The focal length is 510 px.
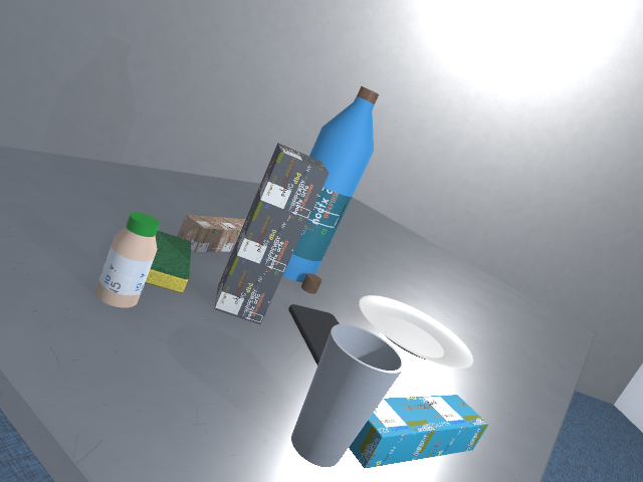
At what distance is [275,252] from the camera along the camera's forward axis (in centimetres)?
59.3

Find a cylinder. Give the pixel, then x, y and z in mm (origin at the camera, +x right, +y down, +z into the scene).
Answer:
(310, 283), at (-16, 65, 782)

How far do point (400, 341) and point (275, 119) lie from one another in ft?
7.494

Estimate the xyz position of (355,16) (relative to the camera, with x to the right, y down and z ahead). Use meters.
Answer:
(0.179, -1.196, 2.722)

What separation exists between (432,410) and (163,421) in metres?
0.272

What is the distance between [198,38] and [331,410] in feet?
8.648

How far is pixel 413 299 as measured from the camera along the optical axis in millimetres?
988

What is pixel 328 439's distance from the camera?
422 mm

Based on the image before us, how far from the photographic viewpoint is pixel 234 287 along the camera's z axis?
1.973ft

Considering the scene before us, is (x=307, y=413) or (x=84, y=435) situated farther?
(x=307, y=413)

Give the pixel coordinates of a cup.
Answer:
(344, 393)

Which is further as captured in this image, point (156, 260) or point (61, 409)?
point (156, 260)

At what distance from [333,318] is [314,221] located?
0.156 meters

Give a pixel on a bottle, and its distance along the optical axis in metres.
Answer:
(129, 261), 0.509 metres

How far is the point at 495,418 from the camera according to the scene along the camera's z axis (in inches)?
26.13

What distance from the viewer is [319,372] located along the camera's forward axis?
0.424m

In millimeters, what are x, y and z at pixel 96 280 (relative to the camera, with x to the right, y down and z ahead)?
(-243, 43, 554)

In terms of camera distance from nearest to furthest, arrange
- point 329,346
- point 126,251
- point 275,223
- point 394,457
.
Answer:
point 329,346 < point 394,457 < point 126,251 < point 275,223

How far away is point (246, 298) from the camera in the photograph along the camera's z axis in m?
0.608

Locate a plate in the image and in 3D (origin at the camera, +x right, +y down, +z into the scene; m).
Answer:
[416, 331], at (0.152, 0.146, 0.820)

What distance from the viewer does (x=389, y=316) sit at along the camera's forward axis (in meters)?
0.830
